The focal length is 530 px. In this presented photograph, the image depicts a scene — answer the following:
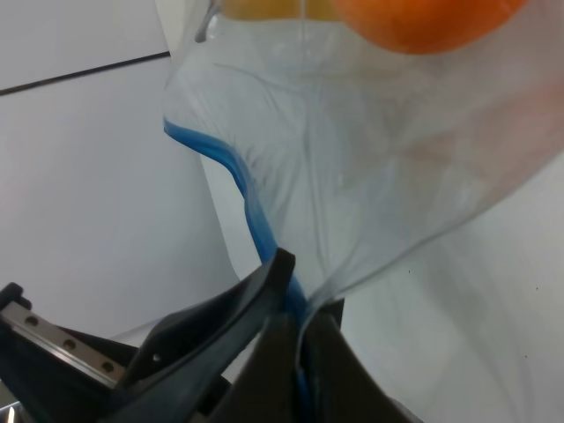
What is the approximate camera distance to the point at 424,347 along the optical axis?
32.8 centimetres

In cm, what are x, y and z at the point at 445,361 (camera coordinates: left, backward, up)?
(-9.7, -31.2, -8.6)

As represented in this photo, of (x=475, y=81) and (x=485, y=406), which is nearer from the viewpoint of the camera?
(x=475, y=81)

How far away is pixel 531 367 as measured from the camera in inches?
9.63

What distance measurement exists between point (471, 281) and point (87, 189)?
1.782ft

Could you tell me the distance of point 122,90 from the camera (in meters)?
0.655

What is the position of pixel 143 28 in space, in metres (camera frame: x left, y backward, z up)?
(0.164, -0.641, 0.223)

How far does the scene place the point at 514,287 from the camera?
0.779 feet

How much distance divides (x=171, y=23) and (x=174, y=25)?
1.7cm

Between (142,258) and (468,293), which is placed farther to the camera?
(142,258)

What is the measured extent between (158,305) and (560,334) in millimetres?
625

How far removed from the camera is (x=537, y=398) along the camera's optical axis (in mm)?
248

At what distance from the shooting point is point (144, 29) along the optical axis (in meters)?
0.642

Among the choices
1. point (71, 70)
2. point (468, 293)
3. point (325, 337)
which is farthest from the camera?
point (71, 70)

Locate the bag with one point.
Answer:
(379,168)

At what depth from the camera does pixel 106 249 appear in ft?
2.349

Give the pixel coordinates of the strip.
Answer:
(250, 211)

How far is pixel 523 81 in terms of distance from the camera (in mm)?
180

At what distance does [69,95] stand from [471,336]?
543 mm
